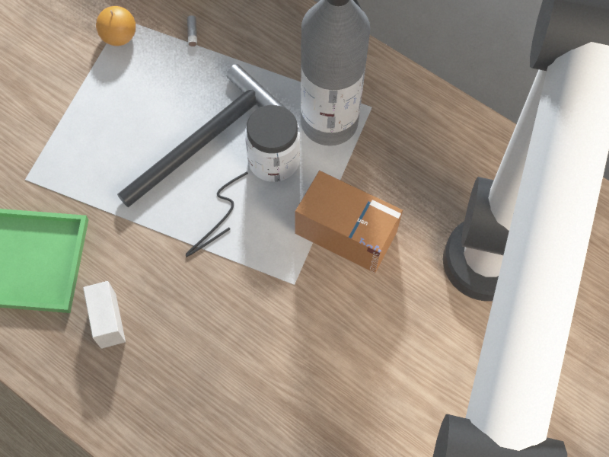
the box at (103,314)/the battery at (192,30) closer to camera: the box
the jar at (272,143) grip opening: 0.07 m
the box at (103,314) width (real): 0.04 m
